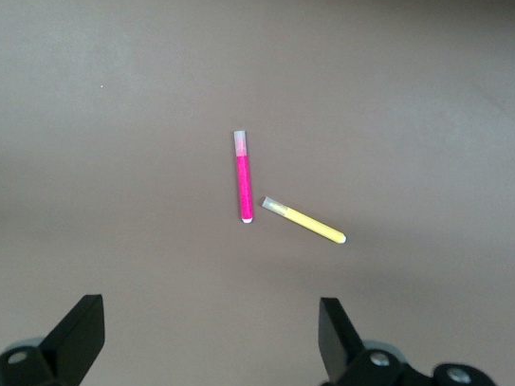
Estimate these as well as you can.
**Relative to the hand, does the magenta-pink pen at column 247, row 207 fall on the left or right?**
right

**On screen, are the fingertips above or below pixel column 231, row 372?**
above

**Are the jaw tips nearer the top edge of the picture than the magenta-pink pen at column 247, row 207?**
no

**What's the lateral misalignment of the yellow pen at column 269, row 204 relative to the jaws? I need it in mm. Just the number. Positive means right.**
+58

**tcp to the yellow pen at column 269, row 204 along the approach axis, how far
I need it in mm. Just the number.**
366

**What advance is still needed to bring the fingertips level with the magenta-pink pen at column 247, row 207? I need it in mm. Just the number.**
365

